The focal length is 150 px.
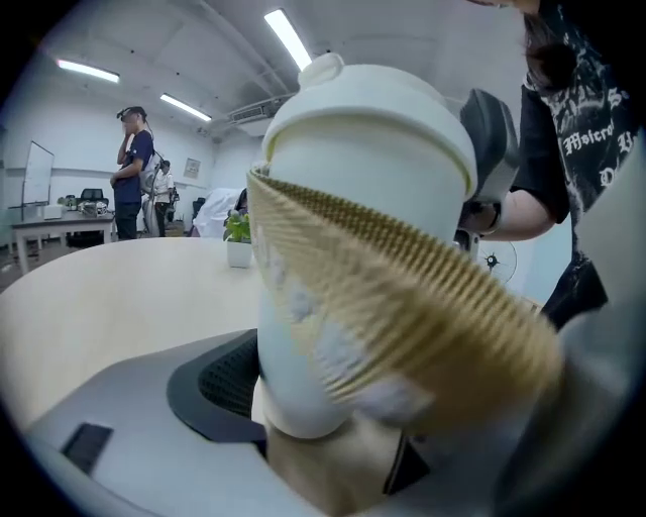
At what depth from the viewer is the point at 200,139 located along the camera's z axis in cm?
309.1

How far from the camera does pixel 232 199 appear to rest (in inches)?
32.84

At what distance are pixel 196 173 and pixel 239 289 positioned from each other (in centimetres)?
543.4

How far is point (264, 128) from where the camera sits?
2779mm

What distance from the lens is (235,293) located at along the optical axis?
26.1cm

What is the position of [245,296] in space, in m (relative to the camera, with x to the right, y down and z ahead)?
(-0.142, 0.072, 0.261)

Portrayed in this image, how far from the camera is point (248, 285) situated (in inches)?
12.00

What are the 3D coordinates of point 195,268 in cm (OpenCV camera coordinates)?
(-31.3, 2.7, 31.2)

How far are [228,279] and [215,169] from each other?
5445 millimetres

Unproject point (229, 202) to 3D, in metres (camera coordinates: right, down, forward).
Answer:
(-0.573, -0.338, 0.827)

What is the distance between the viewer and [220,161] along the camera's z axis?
370.3 cm

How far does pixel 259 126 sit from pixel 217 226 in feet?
11.513

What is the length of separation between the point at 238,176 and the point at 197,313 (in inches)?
178.59

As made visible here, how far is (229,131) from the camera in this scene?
10.918ft

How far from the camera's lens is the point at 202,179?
145.27 inches

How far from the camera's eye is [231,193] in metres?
0.874
